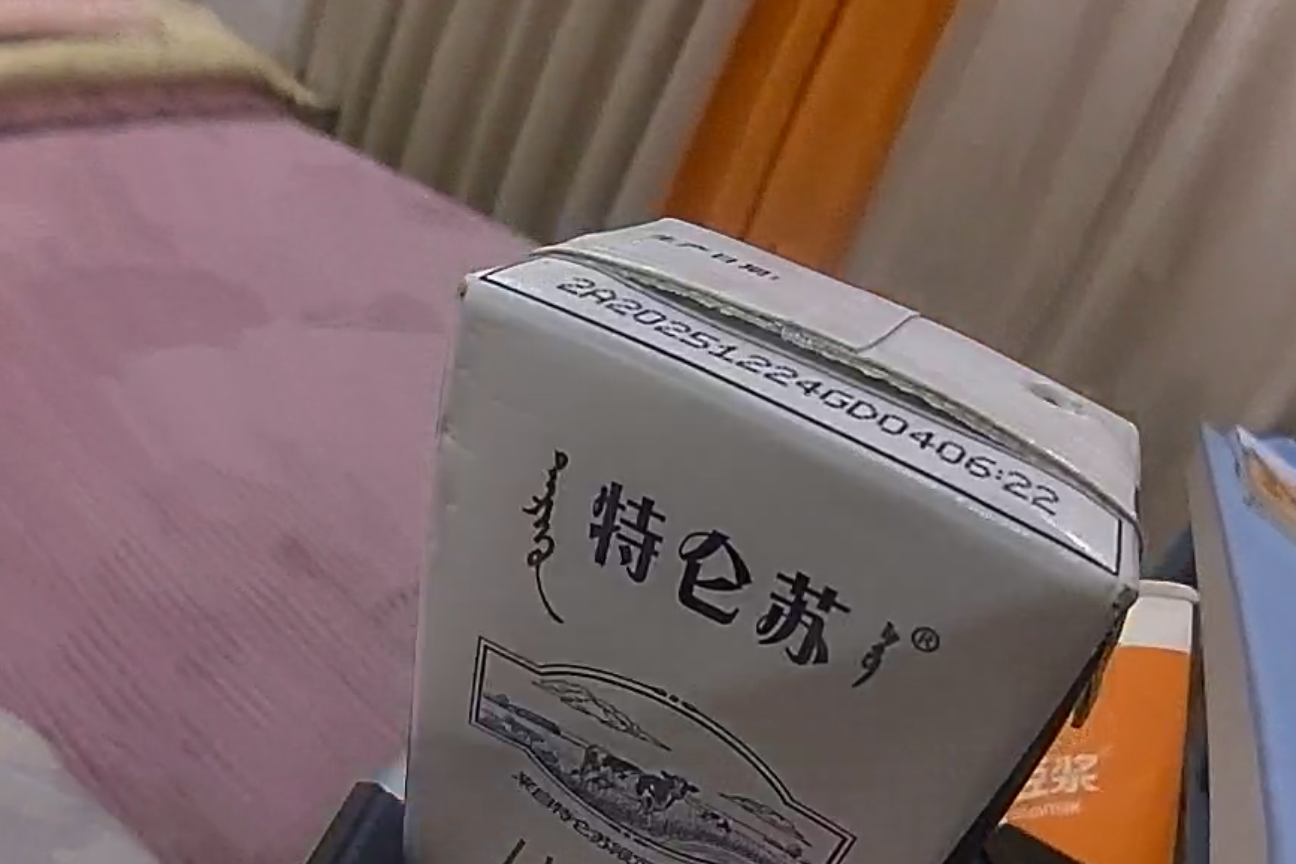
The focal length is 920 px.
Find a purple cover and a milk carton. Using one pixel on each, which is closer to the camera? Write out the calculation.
Purple cover: pixel (91, 405), depth ≈ 65.5 cm
Milk carton: pixel (781, 567), depth ≈ 6.8 cm
Depths: 6.8 < 65.5
Answer: milk carton
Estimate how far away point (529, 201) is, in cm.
196.7
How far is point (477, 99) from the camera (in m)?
1.958
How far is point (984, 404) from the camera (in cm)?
7.3
